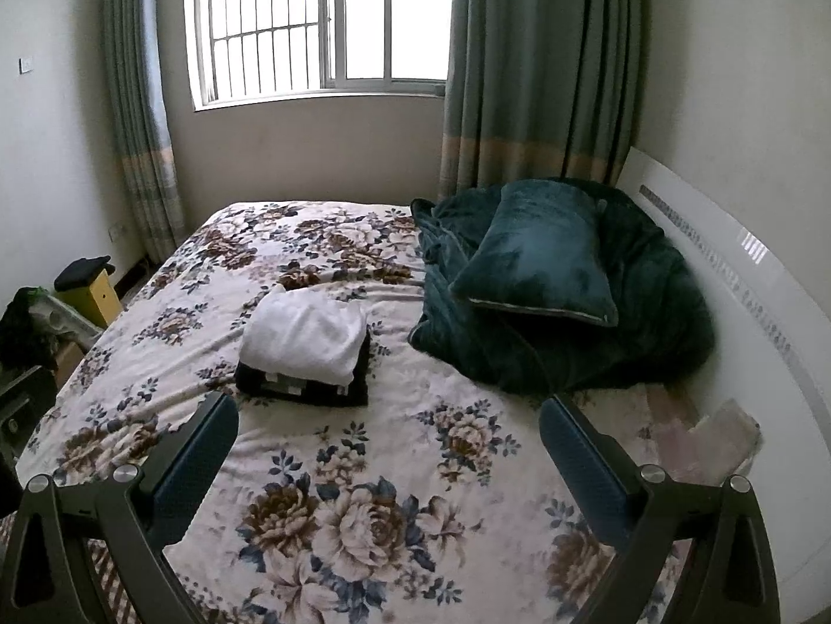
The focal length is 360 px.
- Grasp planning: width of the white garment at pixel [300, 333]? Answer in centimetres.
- 26.9 cm
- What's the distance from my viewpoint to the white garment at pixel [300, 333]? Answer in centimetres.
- 78.6 cm
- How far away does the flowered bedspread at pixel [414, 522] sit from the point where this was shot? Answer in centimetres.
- 58.3 cm
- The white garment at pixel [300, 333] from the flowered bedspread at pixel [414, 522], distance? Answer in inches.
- 18.8 in
